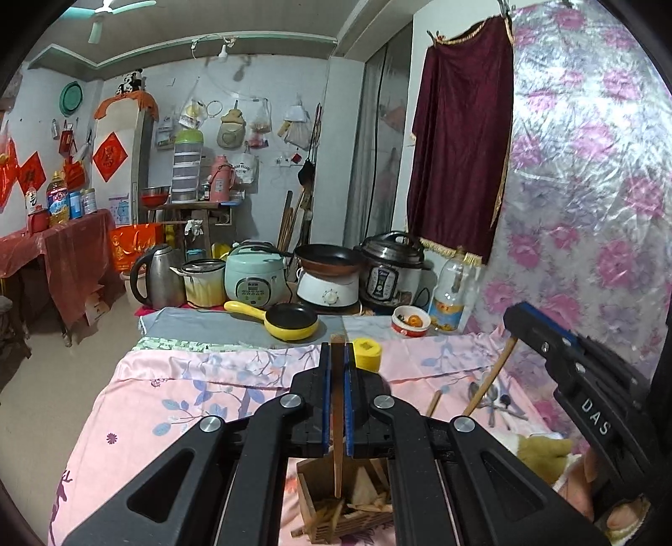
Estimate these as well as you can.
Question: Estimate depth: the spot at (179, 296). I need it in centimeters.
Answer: 80.1 centimeters or so.

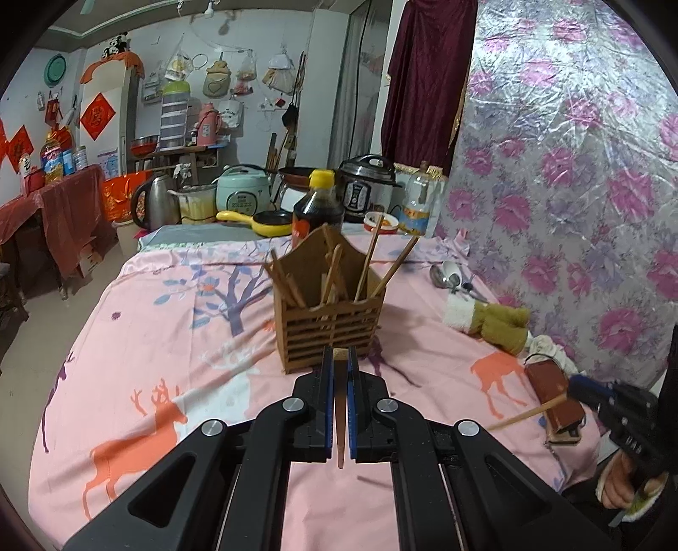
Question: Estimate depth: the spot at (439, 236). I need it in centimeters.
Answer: 86.1 centimeters or so.

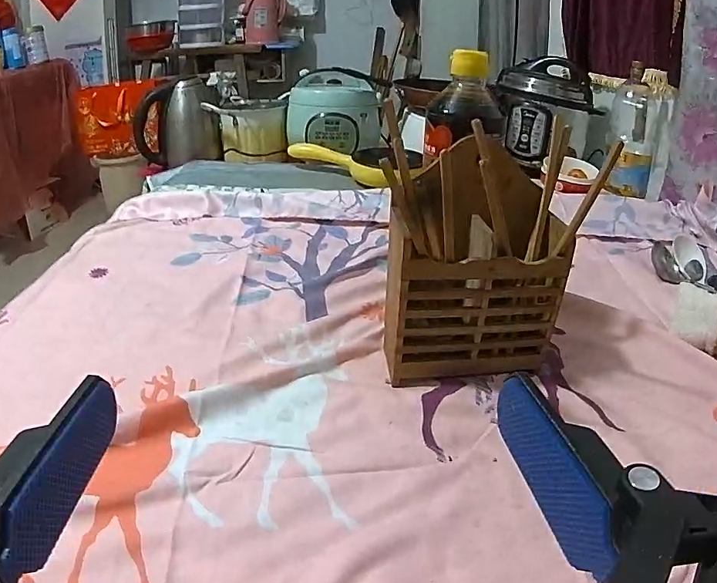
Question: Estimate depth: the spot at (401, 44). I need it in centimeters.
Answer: 224.7 centimeters or so.

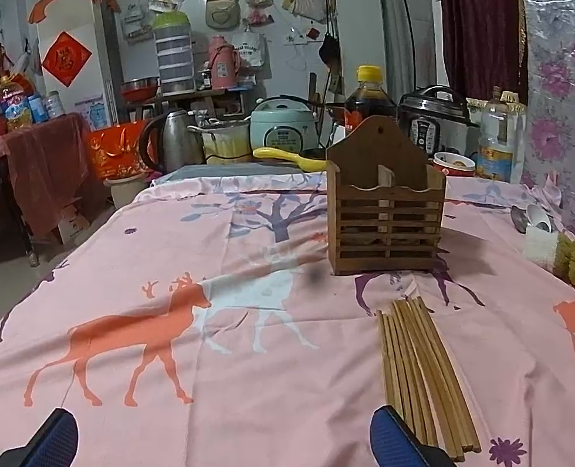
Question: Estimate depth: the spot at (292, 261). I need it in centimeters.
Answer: 48.1 centimeters or so.

